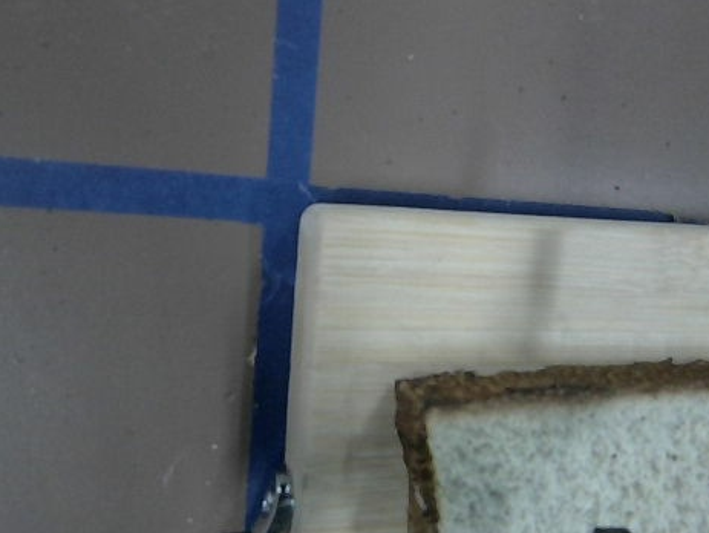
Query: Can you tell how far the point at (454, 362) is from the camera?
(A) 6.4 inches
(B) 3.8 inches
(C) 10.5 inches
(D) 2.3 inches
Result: A
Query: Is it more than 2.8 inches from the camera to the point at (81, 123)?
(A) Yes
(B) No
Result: A
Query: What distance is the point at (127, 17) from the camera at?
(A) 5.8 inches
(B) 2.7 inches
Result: A
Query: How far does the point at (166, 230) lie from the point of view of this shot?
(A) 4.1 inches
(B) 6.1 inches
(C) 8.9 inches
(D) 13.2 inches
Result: B
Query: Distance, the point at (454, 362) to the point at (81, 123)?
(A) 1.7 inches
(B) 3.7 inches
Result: B
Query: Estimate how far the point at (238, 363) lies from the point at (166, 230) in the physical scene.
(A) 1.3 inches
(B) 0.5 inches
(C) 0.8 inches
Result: A
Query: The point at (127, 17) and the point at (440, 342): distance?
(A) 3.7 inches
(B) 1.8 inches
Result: A
